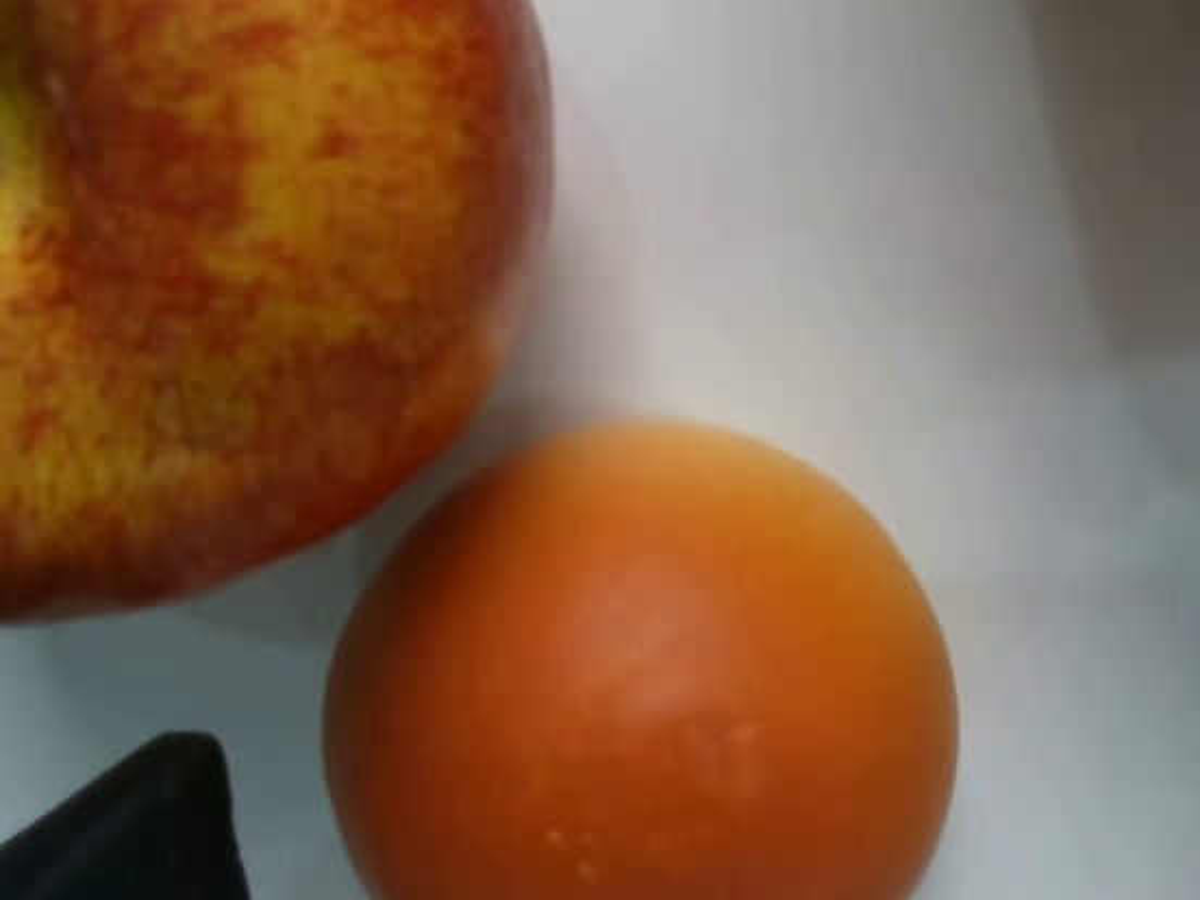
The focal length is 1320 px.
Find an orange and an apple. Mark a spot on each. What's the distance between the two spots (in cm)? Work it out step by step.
Orange: at (644, 694), depth ≈ 11.8 cm
Apple: at (277, 161), depth ≈ 8.9 cm
Difference across the image ≈ 4.7 cm
Depth difference = 11.8 - 8.9 = 2.9 cm
Distance = √(difference across the image² + depth difference²) = √(4.7² + 2.9²) = 5.5 cm
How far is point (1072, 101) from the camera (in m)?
0.159
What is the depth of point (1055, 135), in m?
0.160
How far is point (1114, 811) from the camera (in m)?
0.177
